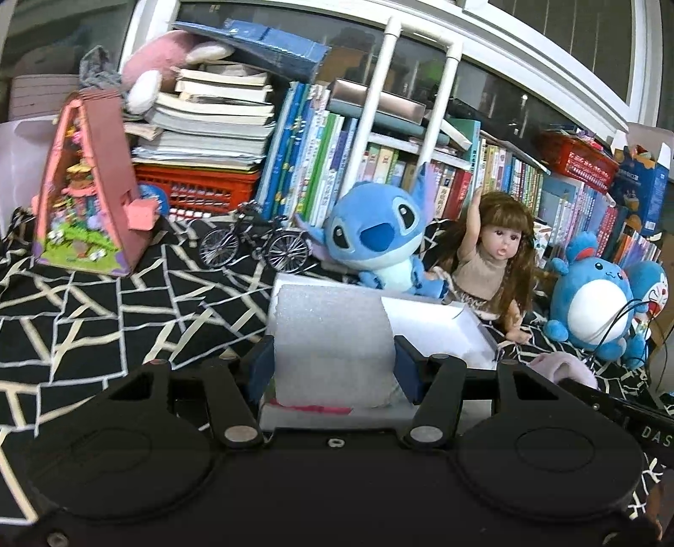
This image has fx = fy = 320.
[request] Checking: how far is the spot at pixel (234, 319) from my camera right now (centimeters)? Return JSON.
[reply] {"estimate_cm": 35.3}
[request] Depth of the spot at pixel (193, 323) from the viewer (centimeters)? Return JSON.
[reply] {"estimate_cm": 32.3}
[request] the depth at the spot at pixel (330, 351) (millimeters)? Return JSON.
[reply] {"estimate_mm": 135}
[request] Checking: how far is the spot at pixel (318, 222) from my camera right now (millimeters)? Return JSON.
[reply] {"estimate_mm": 522}
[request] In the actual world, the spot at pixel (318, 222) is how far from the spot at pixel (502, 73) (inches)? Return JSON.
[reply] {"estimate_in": 23.0}
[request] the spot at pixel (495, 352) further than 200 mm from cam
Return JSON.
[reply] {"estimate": true}
